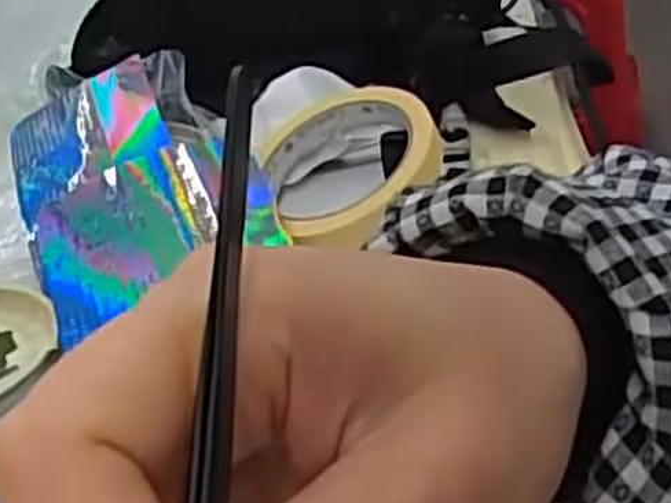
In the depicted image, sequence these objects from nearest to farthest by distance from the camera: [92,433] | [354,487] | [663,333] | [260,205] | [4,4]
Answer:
1. [92,433]
2. [354,487]
3. [663,333]
4. [260,205]
5. [4,4]

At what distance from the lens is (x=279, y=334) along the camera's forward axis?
15.2 centimetres

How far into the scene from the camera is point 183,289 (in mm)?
150

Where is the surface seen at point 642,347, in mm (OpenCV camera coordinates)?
(63, 20, 206)

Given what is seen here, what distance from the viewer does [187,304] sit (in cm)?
14.8

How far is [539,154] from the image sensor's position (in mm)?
515

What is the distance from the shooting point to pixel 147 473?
13.3cm

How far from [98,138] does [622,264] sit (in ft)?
1.051

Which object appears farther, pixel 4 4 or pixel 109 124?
pixel 4 4

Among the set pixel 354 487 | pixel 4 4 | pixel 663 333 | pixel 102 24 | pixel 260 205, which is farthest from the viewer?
pixel 4 4

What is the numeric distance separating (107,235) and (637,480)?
28.4 centimetres

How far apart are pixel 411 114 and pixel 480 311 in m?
0.293

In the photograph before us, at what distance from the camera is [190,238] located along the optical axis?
1.432 ft

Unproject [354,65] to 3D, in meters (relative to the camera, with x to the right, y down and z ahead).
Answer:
(0.010, -0.105, 0.557)

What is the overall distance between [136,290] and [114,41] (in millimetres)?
300

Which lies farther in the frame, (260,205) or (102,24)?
(102,24)

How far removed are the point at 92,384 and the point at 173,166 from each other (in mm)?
337

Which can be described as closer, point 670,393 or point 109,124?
point 670,393

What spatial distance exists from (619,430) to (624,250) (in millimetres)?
40

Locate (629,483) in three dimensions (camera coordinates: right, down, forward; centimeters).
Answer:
(6.2, 4.8, 21.3)

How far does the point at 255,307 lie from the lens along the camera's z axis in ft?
0.496

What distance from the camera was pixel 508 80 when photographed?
1.781 ft

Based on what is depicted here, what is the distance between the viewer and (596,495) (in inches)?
8.54
